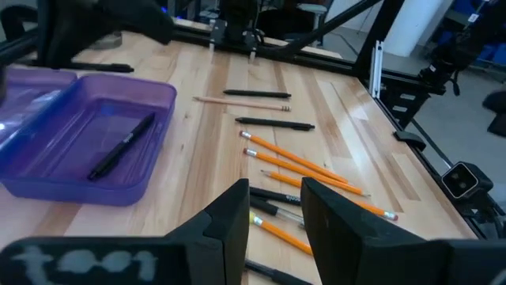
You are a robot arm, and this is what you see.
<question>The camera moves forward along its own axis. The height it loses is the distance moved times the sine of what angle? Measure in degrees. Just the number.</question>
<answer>38</answer>
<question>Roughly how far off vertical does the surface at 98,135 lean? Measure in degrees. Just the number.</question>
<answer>89</answer>
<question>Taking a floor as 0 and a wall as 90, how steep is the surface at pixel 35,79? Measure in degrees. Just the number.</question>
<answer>43</answer>
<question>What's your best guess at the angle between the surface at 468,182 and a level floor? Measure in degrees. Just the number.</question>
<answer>86</answer>
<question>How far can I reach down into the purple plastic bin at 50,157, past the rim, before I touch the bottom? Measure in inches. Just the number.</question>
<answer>1.3</answer>
